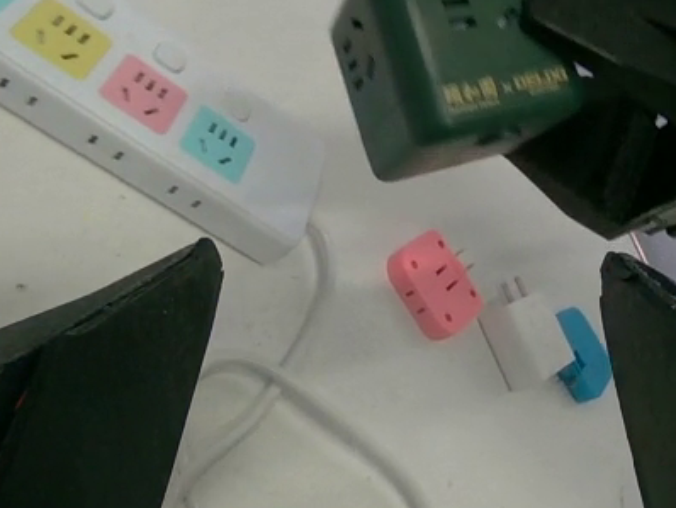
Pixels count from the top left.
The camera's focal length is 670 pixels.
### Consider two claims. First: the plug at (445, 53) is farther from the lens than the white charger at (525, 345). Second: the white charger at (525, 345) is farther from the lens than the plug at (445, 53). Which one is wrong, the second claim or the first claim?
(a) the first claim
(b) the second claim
a

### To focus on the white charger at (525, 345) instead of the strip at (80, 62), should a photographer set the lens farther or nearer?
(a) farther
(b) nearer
a

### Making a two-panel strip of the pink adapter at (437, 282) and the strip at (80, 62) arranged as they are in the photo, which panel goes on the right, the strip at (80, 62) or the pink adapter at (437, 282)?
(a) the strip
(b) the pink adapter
b

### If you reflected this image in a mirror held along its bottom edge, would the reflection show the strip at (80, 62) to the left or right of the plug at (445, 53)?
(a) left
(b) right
a

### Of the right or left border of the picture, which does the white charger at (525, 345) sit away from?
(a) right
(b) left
b

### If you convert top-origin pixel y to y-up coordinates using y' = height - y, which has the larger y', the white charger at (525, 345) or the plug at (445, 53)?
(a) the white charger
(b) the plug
b

